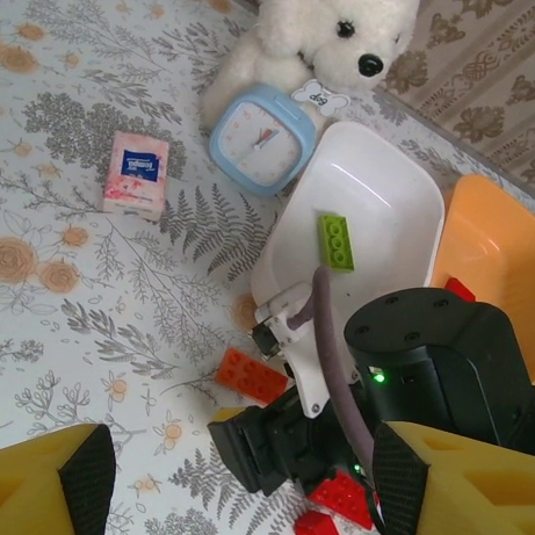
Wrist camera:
> Is the green brick at [333, 240] placed to the right of the hand? Return a boolean.
true
> Seen from the wrist camera, is moving the small pink card toward the white plush a move to the right or to the left?
right
> Given the small pink card, is the blue clock left or right of it in the image?
right
> Down or up: in the picture, where is the white plush compared with the blue clock?
up
